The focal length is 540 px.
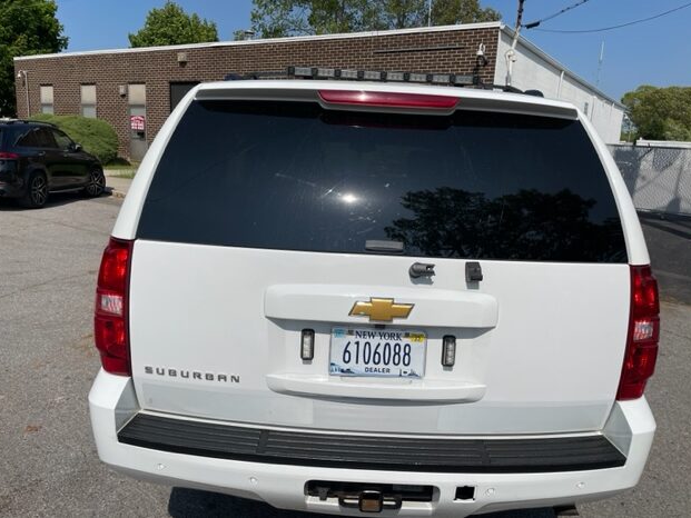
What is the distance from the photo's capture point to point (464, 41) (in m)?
12.8

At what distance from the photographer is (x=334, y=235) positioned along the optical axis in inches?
76.2

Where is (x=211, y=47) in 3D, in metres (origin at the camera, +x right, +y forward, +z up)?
(-4.47, 18.20, 7.11)

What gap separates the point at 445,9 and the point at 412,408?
43.4m

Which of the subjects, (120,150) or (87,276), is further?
(120,150)

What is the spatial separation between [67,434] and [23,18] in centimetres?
4050

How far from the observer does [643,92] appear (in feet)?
253

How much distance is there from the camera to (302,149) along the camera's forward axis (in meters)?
2.04

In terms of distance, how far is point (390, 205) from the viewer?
1.98 meters

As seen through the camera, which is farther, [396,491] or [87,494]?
[87,494]

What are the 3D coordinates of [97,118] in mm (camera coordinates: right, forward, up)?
(-10018, 21943, 5685)

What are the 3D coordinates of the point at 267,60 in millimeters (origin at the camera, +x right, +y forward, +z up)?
(-2430, 16935, 6201)

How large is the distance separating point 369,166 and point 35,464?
8.23 ft

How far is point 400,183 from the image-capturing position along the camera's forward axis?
2005mm

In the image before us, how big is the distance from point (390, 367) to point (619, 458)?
917 millimetres

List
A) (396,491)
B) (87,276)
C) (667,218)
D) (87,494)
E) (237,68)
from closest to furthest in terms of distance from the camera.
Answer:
1. (396,491)
2. (87,494)
3. (87,276)
4. (667,218)
5. (237,68)

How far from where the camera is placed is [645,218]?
14162 mm

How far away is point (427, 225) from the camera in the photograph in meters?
1.95

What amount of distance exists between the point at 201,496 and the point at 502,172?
7.19 feet

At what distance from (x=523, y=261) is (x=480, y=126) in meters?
0.55

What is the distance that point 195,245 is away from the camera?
1.94 m

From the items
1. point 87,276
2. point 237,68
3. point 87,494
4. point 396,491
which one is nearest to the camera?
point 396,491

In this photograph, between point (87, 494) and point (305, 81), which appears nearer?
point (305, 81)
